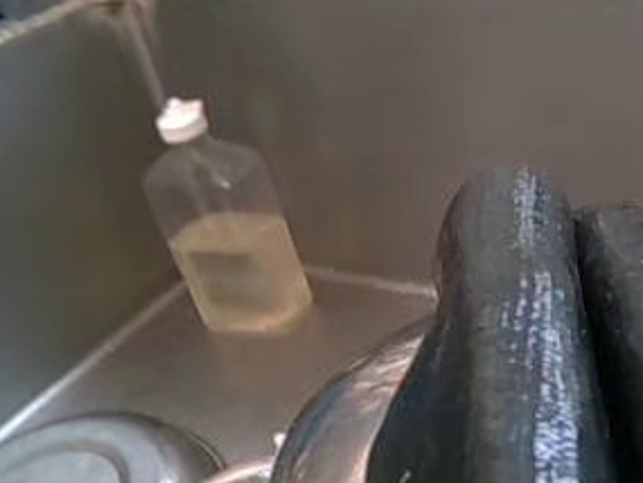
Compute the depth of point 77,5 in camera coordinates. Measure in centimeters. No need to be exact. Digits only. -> 62
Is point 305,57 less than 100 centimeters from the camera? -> yes
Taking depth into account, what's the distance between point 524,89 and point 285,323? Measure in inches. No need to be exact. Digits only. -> 10
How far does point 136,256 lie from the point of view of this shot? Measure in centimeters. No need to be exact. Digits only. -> 68
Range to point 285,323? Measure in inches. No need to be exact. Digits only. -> 25
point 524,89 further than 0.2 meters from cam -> yes
